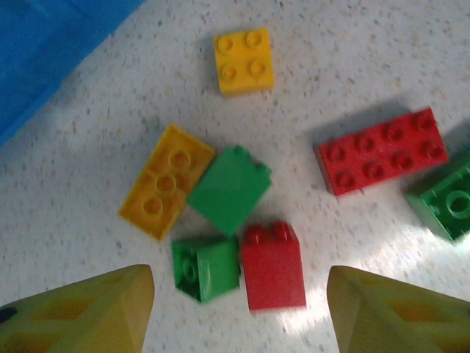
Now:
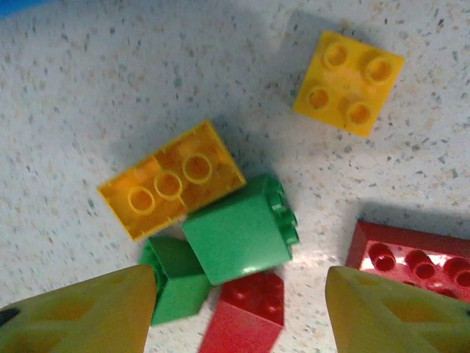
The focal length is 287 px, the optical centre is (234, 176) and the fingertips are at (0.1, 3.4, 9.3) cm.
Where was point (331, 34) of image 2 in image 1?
[218, 36]
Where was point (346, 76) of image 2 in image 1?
[238, 52]
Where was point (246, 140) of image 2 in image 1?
[207, 134]
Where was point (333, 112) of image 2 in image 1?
[243, 75]
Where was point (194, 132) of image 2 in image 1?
[166, 137]
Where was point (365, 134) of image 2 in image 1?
[271, 78]
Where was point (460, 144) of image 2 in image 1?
[341, 61]
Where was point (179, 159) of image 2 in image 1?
[165, 161]
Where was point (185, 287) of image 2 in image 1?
[214, 256]
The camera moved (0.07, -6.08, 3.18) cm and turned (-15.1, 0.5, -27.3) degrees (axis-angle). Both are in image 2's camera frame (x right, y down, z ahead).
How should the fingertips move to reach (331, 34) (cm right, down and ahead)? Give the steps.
In image 1: (218, 36)
Lens distortion: small
Corrected for the turn = (218, 36) rotated by (15.1, -0.5, 27.3) degrees = (311, -61)
Disparity in y = -61 - 34 = -95 px
Pixels from centre = -61 - 176 = -237 px
Depth = (focal length * move down - pixels from centre * move ahead) / disparity = (287 * (-6.08) - (-237) * 3.18) / (-95) = (-1744.96 - (-753.66)) / (-95) = -991.3 / (-95) = 10.4 cm
Right of the camera = (x - centre x) * depth / focal length = (331 - 234) * 10.4 / 287 = 3.5 cm
Down from the camera = (y - centre y) * depth / focal length = (34 - 176) * 10.4 / 287 = -5.1 cm
Offset = (right, down, depth) - fingertips = (3.5, -5.1, 10.4) - (0.1, 3.4, 9.3) = (3.4, -8.5, 1.1) cm
Between the fingers? no
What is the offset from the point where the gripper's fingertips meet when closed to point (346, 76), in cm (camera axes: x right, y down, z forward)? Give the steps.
In image 1: (238, 52)
Lens distortion: small
Corrected for the turn = (238, 52) rotated by (15.1, -0.5, 27.3) degrees = (321, -30)
Disparity in y = -30 - 76 = -106 px
Pixels from centre = -30 - 176 = -206 px
Depth = (focal length * move down - pixels from centre * move ahead) / disparity = (287 * (-6.08) - (-206) * 3.18) / (-106) = (-1744.96 - (-655.08)) / (-106) = -1089.88 / (-106) = 10.3 cm
Right of the camera = (x - centre x) * depth / focal length = (346 - 234) * 10.3 / 287 = 4.0 cm
Down from the camera = (y - centre y) * depth / focal length = (76 - 176) * 10.3 / 287 = -3.6 cm
Offset = (right, down, depth) - fingertips = (4.0, -3.6, 10.3) - (0.1, 3.4, 9.3) = (3.9, -7.0, 1.0) cm
Between the fingers? no
